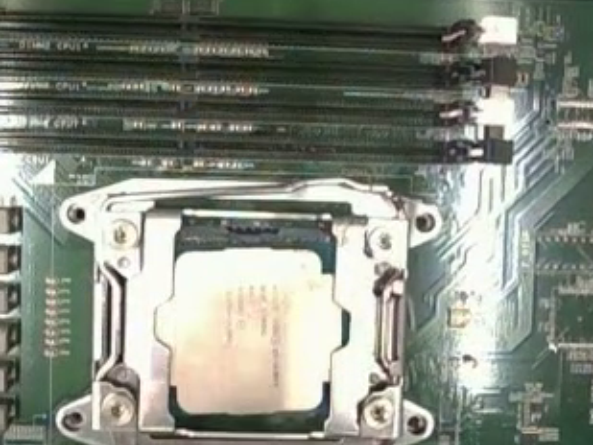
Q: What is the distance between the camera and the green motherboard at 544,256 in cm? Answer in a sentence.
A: It's roughly 21.9 cm from the lens.
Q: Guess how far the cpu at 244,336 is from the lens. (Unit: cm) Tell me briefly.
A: Depth: 20.1 cm.
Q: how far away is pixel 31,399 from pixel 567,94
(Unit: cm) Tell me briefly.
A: About 17.1 cm.
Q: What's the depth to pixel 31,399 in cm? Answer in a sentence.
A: I'd say 20.3 cm.
